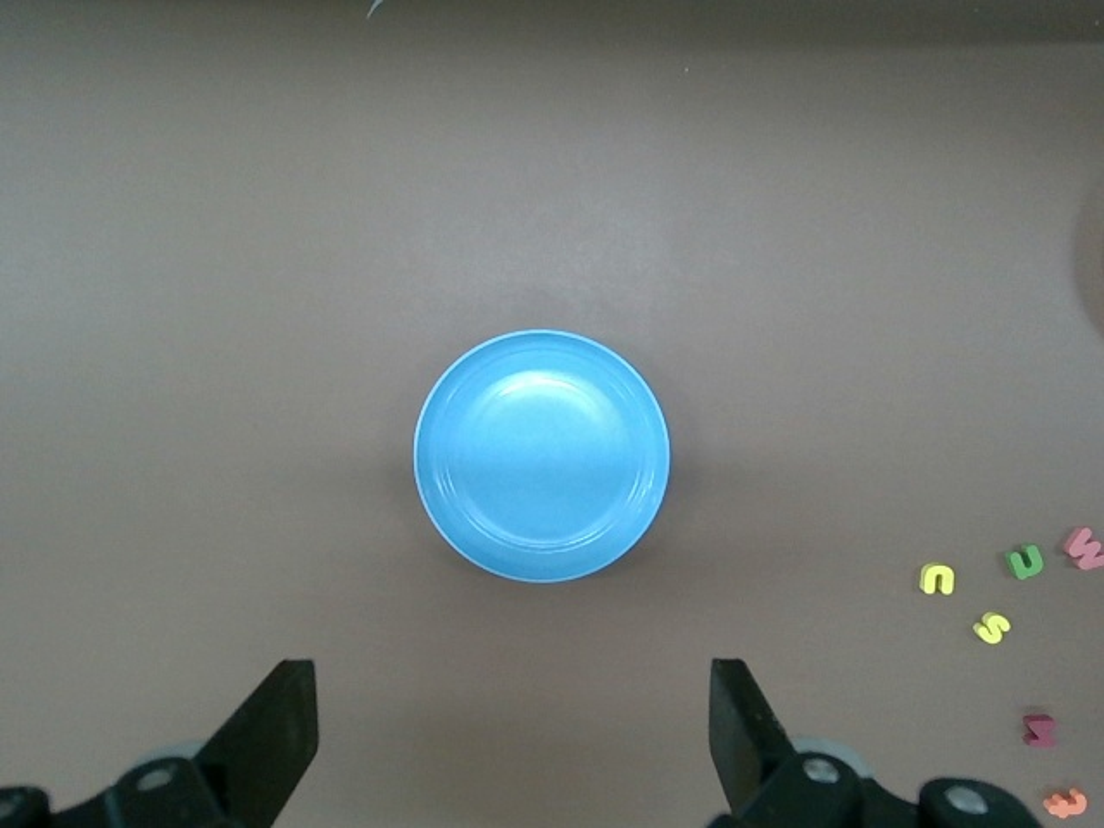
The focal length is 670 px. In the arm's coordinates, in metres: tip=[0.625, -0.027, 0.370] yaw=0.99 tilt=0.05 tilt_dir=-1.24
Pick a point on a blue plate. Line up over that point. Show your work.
Blue plate: at (542, 447)
Spot straight below the gripper: (558, 441)
Error right in the picture ≈ -0.013 m
Error up in the picture ≈ -0.005 m
Picture right, in the arm's axes = (cos(yaw), sin(yaw)) = (cos(0.99), sin(0.99)) = (0.549, 0.836)
Picture up, in the arm's axes = (-sin(yaw), cos(yaw)) = (-0.836, 0.549)
Move = error right * picture right + error up * picture up = -0.013 * (0.549, 0.836) + (-0.005) * (-0.836, 0.549) = (-0.003, -0.014) m
New position = tip + move = (0.625, -0.027) + (-0.003, -0.014) = (0.622, -0.041) m
Distance to move = sqrt((-0.003)^2 + (-0.014)^2) = 0.014 m
Lined up already (within 0.02 m)? 0.014 < 0.02, so yes
